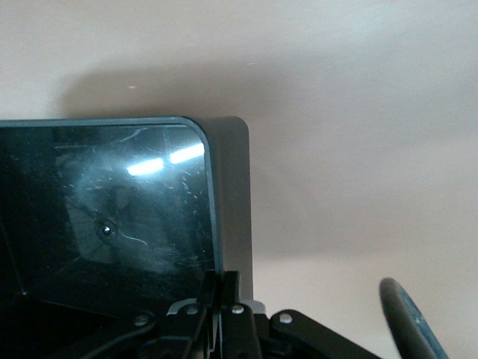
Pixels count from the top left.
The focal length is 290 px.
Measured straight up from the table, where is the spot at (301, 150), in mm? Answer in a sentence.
It's 0 mm up.

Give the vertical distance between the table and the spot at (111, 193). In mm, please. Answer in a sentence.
It's 89 mm up.

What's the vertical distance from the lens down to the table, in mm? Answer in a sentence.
The camera is at 335 mm.

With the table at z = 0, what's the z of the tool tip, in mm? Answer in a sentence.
The drop is 210 mm.

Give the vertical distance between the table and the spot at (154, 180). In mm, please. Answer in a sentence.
It's 95 mm up.

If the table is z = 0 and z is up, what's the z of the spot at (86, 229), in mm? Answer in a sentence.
It's 87 mm up.

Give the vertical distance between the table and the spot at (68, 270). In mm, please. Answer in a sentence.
Its height is 90 mm.

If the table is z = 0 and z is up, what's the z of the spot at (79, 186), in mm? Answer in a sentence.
Its height is 84 mm.

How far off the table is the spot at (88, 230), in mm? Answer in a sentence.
It's 88 mm up.

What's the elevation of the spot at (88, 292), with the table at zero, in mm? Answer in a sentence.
It's 96 mm up.

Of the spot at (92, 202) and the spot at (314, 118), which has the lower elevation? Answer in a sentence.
The spot at (314, 118) is lower.

